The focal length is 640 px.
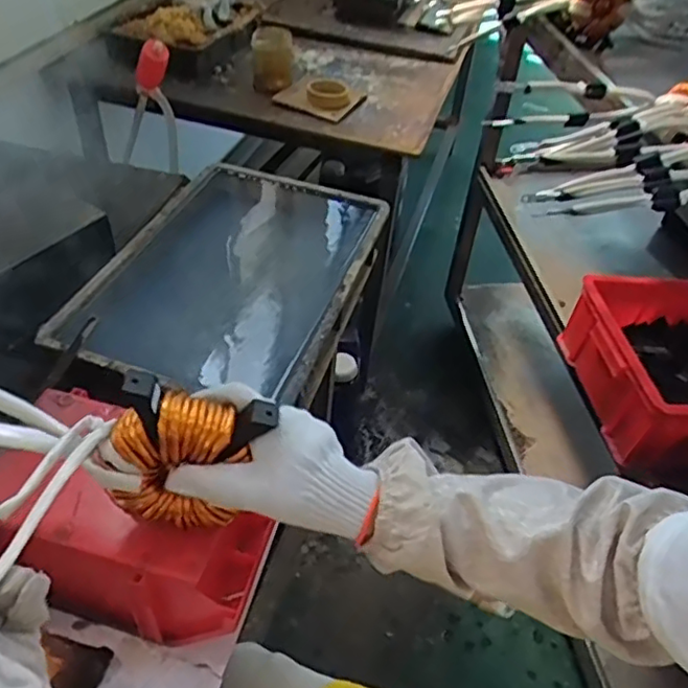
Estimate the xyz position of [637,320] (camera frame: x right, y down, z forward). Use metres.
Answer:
(0.537, -0.043, 1.178)

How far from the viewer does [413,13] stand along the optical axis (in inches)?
71.01

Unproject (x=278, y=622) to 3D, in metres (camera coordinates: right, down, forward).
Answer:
(-0.137, 0.586, 1.353)

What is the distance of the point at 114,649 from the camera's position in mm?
529

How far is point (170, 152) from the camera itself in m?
1.378

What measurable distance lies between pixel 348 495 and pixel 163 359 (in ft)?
1.268

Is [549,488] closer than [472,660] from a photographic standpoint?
Yes

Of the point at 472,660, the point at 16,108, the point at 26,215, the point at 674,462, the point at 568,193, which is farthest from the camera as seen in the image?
the point at 16,108

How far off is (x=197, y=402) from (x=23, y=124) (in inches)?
54.45

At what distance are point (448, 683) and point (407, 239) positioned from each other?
1.521 metres

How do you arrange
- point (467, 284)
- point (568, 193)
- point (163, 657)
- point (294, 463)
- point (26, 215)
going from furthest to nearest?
point (467, 284) > point (568, 193) > point (26, 215) > point (163, 657) > point (294, 463)

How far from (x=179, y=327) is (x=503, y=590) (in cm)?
52.3

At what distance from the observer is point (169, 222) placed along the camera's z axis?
2.941 feet

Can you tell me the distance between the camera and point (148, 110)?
4.443 feet

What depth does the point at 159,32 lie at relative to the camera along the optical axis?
1486 mm

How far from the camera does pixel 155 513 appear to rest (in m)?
0.471

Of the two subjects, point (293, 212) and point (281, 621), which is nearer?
point (293, 212)

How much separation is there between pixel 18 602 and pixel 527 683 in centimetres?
115.9

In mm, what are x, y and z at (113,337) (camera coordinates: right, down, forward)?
(-268, -8, 747)

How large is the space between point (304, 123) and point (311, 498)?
43.55 inches

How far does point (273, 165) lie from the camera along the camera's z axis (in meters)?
2.383

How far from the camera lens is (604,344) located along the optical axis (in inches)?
41.00

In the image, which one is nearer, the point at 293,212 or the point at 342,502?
the point at 342,502
